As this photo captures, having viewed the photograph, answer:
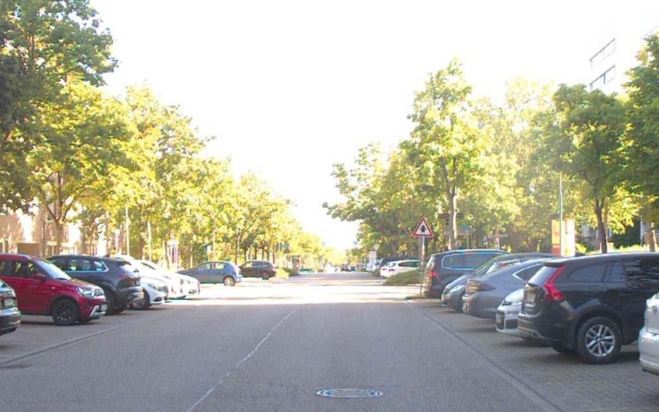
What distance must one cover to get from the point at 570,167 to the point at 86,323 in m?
18.1

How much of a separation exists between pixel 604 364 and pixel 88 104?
90.5ft

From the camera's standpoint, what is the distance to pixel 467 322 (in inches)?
980

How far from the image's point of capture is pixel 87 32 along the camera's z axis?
3626 cm

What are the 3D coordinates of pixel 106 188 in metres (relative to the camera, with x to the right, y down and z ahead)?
(-9.33, -0.70, 43.85)

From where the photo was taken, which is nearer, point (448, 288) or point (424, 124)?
point (448, 288)

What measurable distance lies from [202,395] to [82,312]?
1360 centimetres

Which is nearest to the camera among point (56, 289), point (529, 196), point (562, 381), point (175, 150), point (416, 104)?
point (562, 381)

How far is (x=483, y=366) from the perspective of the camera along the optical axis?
15.1 metres

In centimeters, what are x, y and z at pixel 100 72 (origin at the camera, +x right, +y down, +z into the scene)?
(-767, -428, 3534)

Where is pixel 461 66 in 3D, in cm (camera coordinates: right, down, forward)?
(536, -538, 4220)

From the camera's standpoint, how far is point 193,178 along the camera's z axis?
6313 cm

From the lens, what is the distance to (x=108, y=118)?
36961 mm

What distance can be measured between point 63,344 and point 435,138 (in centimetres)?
2477

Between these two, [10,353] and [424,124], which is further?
[424,124]

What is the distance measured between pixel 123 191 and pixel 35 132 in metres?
11.2

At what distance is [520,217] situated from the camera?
68551 mm

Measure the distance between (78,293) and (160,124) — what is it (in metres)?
30.4

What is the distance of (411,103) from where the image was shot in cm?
4192

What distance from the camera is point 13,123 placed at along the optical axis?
30867 millimetres

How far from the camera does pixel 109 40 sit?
35.0m

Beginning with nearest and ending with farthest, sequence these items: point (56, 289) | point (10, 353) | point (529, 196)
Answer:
1. point (10, 353)
2. point (56, 289)
3. point (529, 196)

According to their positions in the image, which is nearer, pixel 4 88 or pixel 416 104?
pixel 4 88
